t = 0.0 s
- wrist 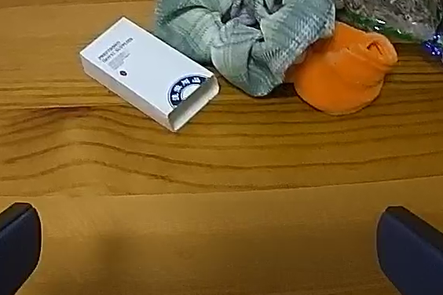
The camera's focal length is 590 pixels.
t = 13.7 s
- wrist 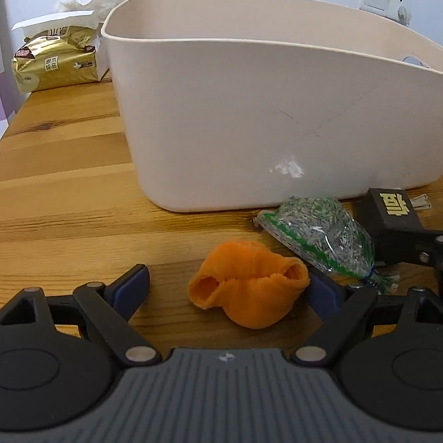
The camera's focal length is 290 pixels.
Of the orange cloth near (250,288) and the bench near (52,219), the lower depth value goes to the orange cloth.
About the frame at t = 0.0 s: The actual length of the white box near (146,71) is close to 61 millimetres.
